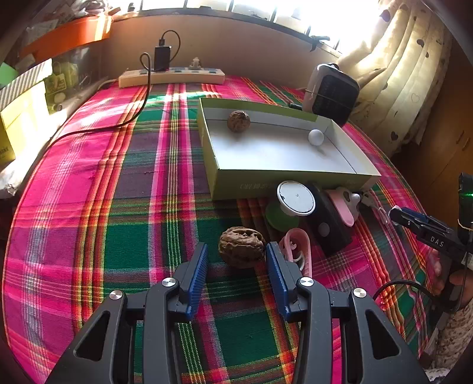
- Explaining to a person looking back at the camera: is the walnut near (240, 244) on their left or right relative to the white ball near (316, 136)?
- Right.
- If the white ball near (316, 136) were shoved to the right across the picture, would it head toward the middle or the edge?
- The edge.
